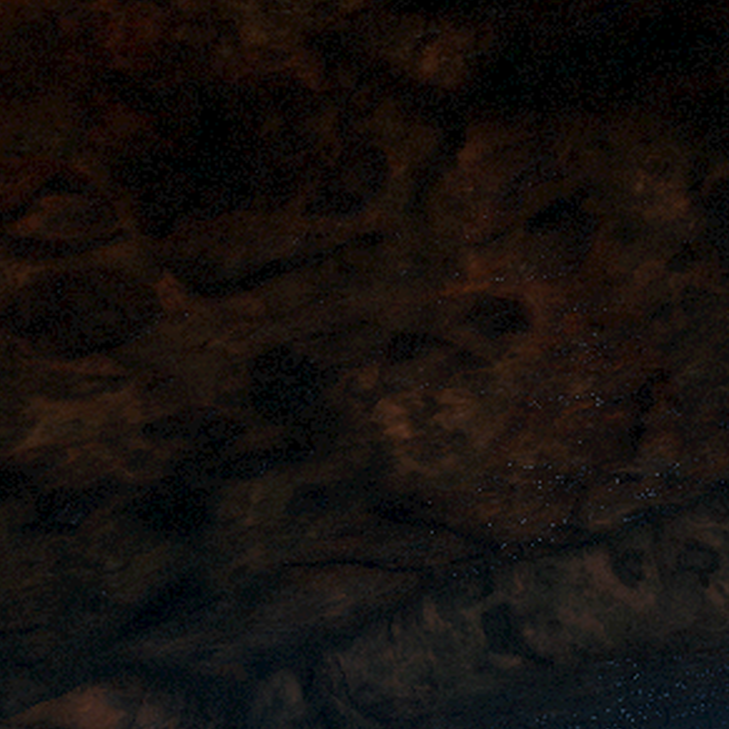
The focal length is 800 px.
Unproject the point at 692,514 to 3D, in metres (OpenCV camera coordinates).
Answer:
(2.42, 1.09, 5.69)

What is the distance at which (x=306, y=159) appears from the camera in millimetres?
2604

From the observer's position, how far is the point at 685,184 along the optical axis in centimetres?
303

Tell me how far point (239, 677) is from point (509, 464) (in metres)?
4.13

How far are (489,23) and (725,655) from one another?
649 cm

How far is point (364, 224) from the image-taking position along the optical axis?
117 inches

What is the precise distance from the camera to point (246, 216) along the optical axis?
109 inches

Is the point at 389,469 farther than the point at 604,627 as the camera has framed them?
No

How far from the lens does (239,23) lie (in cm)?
209

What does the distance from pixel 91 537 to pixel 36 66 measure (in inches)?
120

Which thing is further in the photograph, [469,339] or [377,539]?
[377,539]

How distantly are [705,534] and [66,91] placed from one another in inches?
203

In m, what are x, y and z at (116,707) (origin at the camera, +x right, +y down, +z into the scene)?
(-1.94, 2.74, 6.93)

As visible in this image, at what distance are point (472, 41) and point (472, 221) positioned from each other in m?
0.91

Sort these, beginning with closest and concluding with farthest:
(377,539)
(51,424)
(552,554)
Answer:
(51,424) → (377,539) → (552,554)

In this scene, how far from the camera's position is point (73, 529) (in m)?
4.45

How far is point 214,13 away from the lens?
6.70 feet

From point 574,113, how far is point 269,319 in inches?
57.7

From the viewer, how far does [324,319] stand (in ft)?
11.4

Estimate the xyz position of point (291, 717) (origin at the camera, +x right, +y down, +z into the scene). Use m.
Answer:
(-0.61, 3.22, 7.72)

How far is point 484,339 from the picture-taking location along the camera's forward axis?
12.6ft

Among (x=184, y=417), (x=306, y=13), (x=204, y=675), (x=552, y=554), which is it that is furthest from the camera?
(x=204, y=675)

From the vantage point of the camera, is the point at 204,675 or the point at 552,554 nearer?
the point at 552,554
